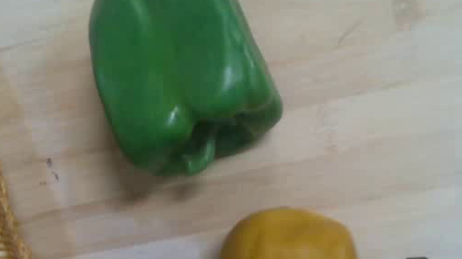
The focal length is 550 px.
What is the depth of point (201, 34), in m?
0.200
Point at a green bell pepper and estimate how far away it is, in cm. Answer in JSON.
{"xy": [189, 94], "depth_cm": 20.0}
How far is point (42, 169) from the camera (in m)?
0.270
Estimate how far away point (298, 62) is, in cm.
25.4
